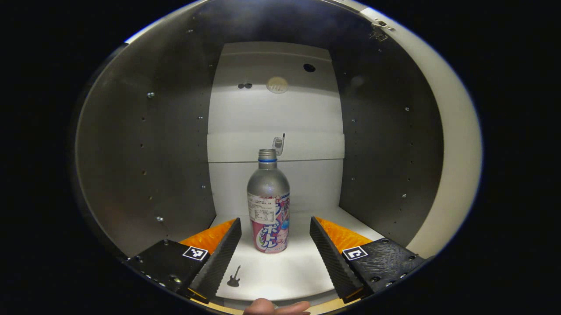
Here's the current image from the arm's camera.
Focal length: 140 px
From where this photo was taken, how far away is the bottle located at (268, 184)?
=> 16.5 centimeters
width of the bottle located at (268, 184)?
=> 5.3 centimeters
